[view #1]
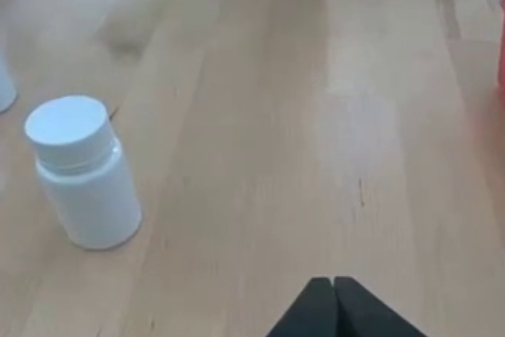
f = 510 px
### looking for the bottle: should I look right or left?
left

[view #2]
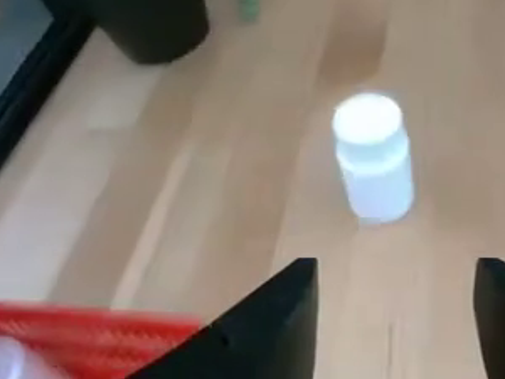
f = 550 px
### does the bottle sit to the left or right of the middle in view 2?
right

